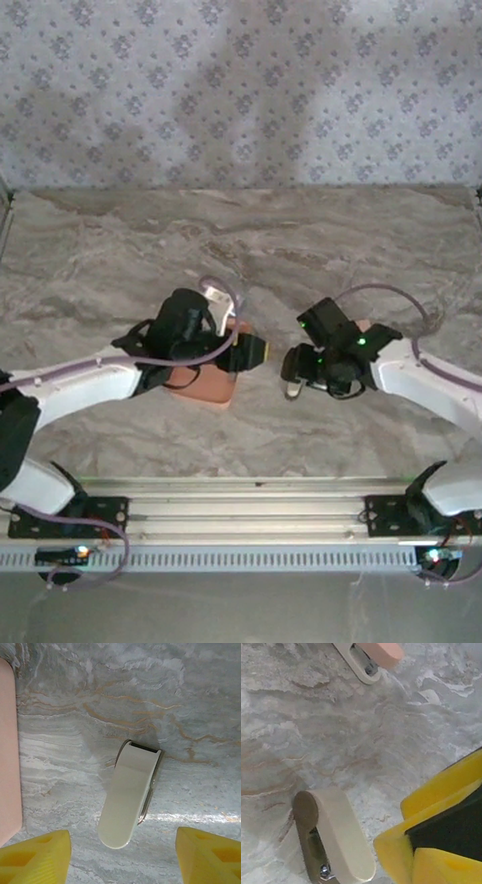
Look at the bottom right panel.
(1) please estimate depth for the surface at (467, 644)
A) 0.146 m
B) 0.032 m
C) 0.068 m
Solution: A
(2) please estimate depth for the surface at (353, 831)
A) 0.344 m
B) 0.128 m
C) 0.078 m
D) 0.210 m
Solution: D
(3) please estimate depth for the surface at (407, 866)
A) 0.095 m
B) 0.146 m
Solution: B
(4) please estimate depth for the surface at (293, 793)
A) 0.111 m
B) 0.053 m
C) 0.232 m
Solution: C
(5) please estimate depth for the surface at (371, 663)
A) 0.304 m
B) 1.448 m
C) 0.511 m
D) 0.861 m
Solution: A
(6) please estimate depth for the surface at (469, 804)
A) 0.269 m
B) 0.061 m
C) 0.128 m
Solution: C
